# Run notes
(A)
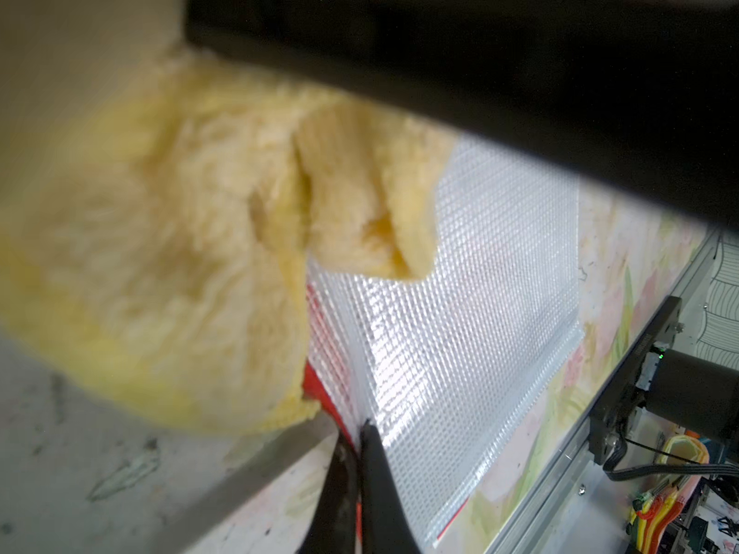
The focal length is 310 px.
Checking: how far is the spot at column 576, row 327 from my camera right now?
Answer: about 21.1 cm
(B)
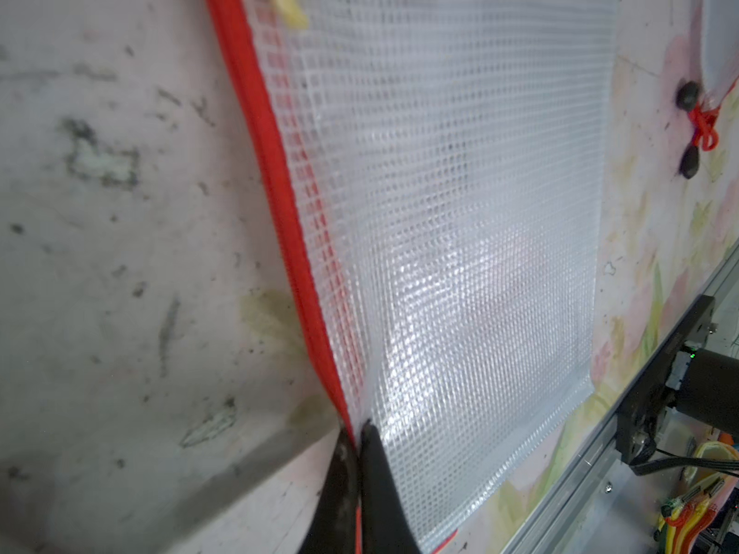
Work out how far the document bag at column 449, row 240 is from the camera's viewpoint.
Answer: about 9.8 cm
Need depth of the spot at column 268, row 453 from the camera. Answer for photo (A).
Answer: about 8.8 cm
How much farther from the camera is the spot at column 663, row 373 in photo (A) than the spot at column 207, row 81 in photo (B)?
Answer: 23.8 cm
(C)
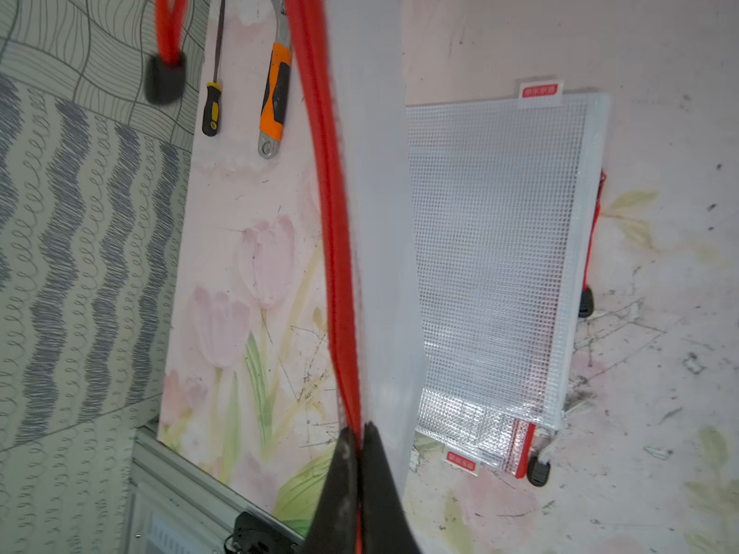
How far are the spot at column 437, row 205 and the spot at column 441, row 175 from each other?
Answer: about 2.6 cm
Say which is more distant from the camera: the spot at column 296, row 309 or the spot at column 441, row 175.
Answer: the spot at column 296, row 309
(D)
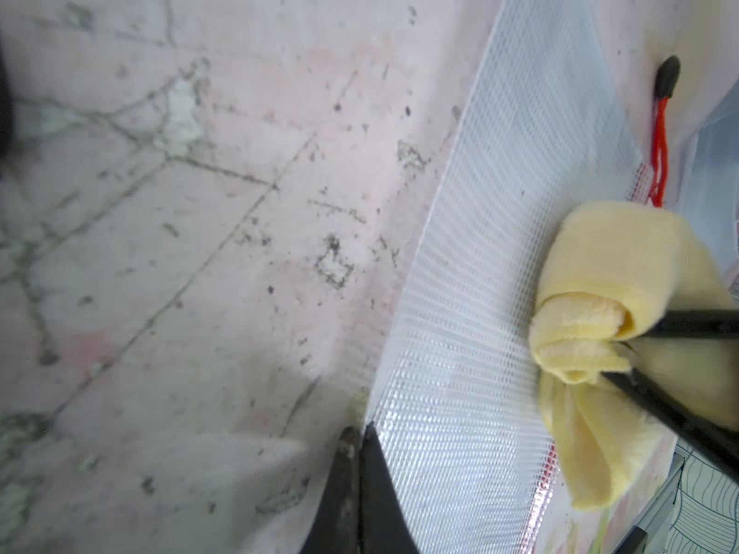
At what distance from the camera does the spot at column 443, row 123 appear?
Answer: about 9.1 cm
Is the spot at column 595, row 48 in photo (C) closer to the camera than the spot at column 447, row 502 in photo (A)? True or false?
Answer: false
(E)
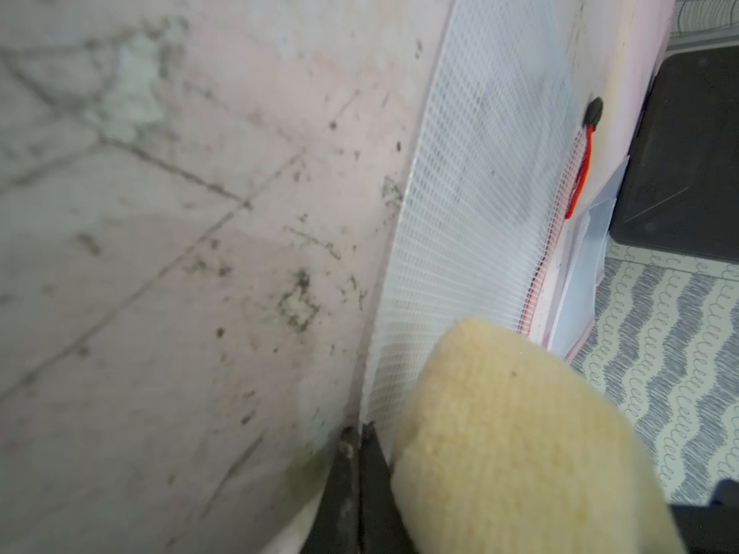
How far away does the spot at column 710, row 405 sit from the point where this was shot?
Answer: about 46.4 cm
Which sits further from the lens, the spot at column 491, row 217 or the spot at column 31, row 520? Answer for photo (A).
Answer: the spot at column 491, row 217
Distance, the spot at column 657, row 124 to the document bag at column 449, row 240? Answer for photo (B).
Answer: about 18.6 cm
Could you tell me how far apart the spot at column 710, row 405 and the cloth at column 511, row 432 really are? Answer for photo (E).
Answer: about 62.7 cm
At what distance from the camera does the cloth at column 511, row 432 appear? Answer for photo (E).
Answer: about 6.2 cm
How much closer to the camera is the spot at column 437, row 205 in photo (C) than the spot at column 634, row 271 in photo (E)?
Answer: 25.5 cm
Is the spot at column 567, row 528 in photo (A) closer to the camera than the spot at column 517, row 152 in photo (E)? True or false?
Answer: false
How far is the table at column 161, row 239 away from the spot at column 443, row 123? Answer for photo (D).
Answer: about 7.9 cm
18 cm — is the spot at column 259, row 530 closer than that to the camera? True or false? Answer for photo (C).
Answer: false
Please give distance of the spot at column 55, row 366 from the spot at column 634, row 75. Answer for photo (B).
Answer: about 24.3 cm
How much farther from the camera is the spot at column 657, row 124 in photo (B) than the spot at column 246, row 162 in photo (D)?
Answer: 12.4 cm
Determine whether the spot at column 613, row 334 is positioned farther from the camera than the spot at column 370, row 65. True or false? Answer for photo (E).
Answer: true
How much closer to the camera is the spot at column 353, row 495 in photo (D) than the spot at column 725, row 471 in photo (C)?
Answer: 14.7 cm
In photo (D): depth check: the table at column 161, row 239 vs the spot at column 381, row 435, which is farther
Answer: the spot at column 381, row 435
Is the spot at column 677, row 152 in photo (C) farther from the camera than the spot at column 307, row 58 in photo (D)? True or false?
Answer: true
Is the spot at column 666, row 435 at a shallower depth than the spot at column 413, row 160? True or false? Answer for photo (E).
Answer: false
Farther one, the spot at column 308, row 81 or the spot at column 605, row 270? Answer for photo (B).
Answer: the spot at column 605, row 270
